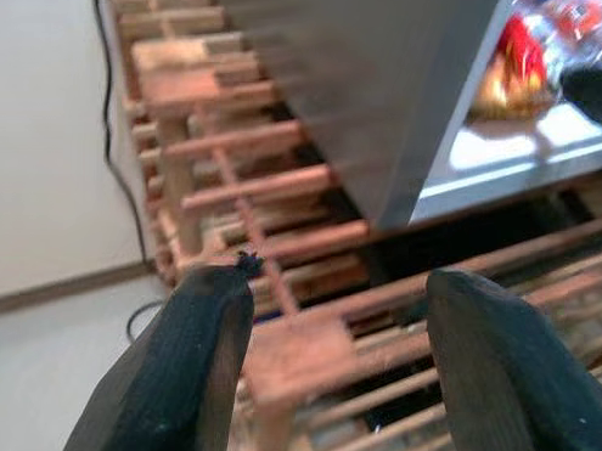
Query: How far does the camera sit from point column 113, row 112? Use mm.
Result: 636 millimetres
Query: Point column 133, row 368 from point column 487, row 48, distance? Use mm.
Result: 181 millimetres
Query: farther from camera: point column 144, row 22 or point column 73, row 89?
Result: point column 73, row 89
Query: If I'm looking through this camera, how far away is point column 133, row 368? Use mm.
Result: 64 millimetres
Query: What depth would a depth sensor at the camera report for point column 156, row 367? Use mm.
Result: 63 millimetres
Query: is the camera less than 300 millimetres away from point column 84, row 51
(yes/no)
Result: no
Query: Can you tell how far point column 487, row 48 is from the camera? Use mm.
Result: 192 millimetres
